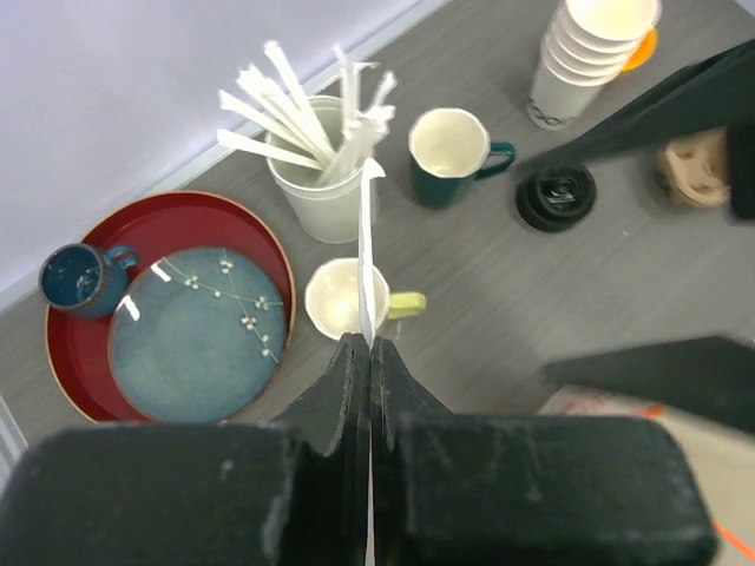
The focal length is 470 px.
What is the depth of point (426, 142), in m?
0.514
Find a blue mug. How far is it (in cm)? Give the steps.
Location: (80, 274)
Edge pixels: (72, 314), (94, 248)
Size in the image = sqrt((94 - 72)^2 + (314 - 248)^2) = 70 px
Physical size ≈ 7.8 cm
Depth = focal length * physical size / size in the image = 470 * 7.8 / 70 = 52.4 cm
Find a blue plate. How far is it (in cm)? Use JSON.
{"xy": [202, 337], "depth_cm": 54.9}
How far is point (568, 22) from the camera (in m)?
0.455
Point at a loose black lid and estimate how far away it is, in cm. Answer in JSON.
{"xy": [555, 195], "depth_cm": 54.9}
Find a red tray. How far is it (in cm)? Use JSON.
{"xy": [72, 354], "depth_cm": 55.8}
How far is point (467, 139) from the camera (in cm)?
51.1
